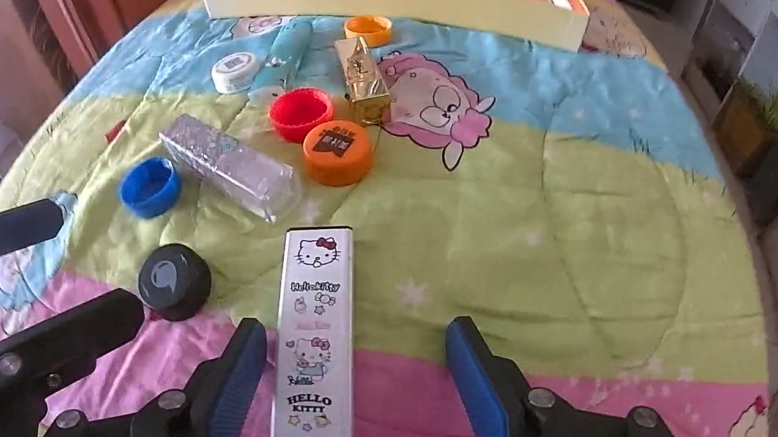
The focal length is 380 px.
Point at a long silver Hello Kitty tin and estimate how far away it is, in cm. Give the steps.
Location: (317, 338)
Opposite edges: (276, 337), (353, 337)
Apparent size = 353 - 276 = 77 px
Actual size ≈ 2.5 cm
Distance from the camera = focal length × actual size / apparent size = 380 × 2.5 / 77 = 12.3 cm
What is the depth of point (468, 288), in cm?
13.2
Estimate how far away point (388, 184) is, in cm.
16.0
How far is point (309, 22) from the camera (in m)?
0.229
